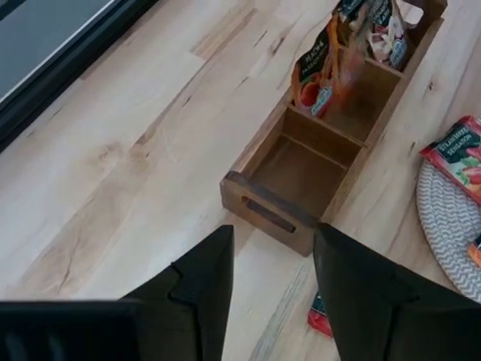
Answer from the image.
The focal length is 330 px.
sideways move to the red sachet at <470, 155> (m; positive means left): -0.177
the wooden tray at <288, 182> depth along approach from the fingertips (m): 0.158
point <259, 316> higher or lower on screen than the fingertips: lower
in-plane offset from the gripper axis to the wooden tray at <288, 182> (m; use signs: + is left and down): (-0.024, 0.034)
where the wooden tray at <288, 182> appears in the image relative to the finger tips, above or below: above
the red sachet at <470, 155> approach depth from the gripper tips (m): 0.167
